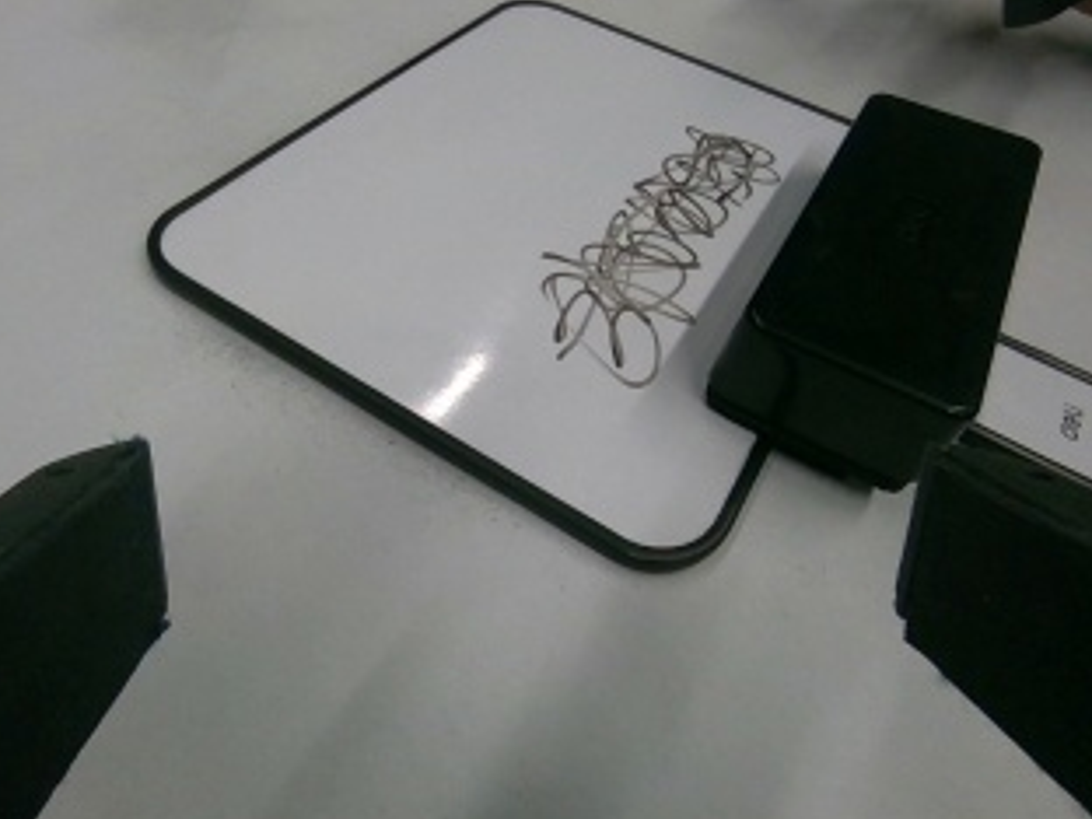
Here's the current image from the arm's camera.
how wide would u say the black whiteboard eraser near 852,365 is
4.8cm
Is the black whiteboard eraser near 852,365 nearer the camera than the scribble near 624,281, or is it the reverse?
the black whiteboard eraser
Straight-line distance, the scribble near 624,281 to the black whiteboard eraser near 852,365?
6.8cm
